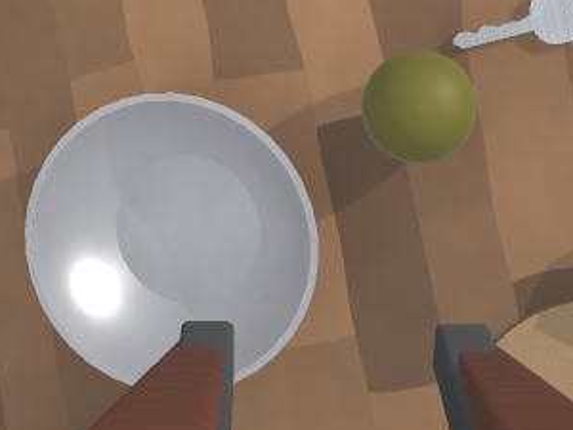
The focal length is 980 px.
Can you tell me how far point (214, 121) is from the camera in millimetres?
384

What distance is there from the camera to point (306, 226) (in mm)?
376

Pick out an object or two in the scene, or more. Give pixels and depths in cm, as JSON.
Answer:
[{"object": "bowl", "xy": [169, 234], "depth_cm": 41.4}, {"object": "ball", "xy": [419, 106], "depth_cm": 34.9}, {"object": "key", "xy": [541, 20], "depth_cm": 37.5}]

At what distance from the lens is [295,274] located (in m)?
0.391

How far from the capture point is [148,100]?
14.72 inches

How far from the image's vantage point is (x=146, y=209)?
16.30 inches
